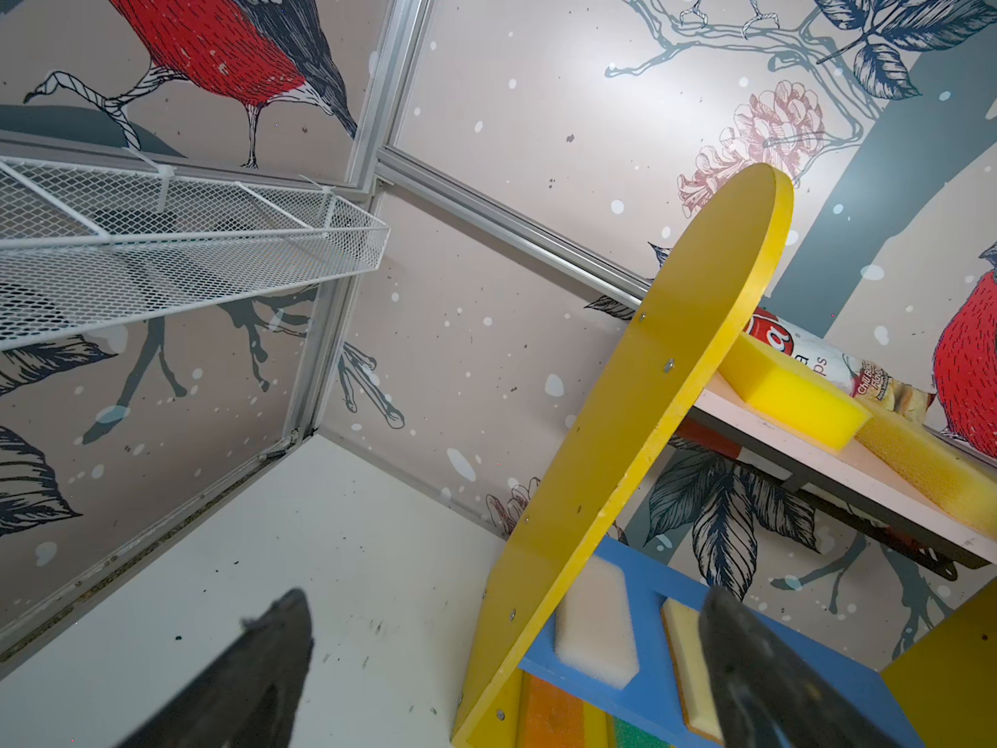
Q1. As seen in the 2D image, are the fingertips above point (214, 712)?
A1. Yes.

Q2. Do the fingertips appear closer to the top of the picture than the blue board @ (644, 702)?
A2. Yes.

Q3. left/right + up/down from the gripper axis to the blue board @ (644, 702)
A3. Correction is 5.1 in to the right and 13.1 in down.

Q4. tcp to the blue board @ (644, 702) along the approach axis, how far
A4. About 5.7 in.

